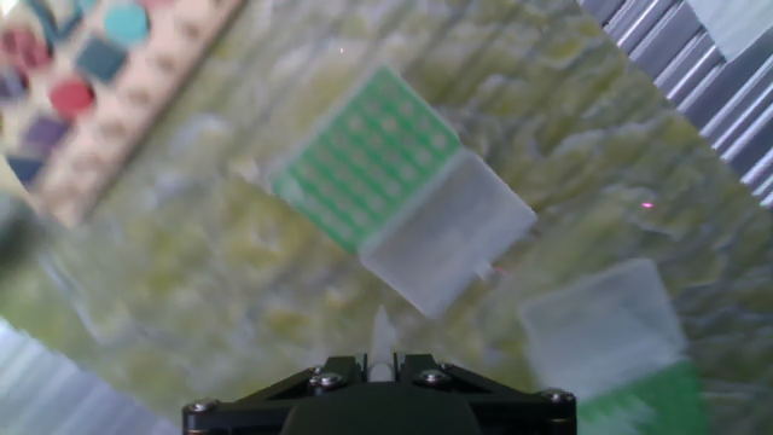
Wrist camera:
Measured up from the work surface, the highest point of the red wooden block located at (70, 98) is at 15 mm.
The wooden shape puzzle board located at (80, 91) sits 478 mm from the camera.
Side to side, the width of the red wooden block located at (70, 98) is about 36 mm.
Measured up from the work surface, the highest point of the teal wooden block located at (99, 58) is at 15 mm.
